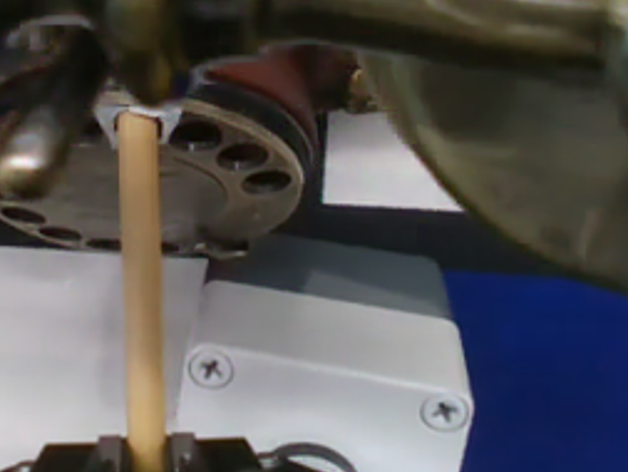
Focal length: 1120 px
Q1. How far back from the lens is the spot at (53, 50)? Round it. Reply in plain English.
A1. From the lens, the spot at (53, 50) is about 8 centimetres away.

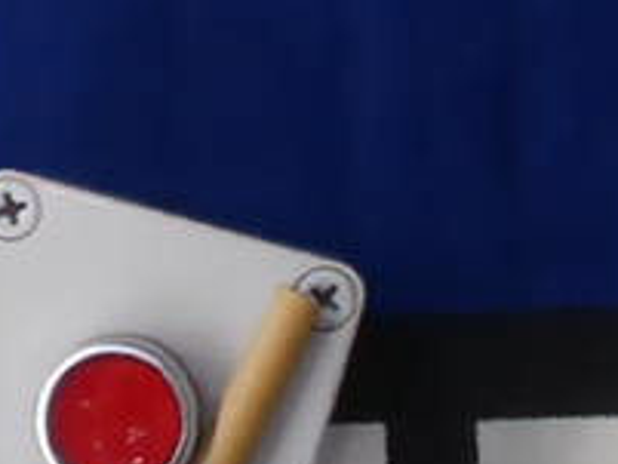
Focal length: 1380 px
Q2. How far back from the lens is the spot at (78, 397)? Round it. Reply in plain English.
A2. From the lens, the spot at (78, 397) is about 24 centimetres away.

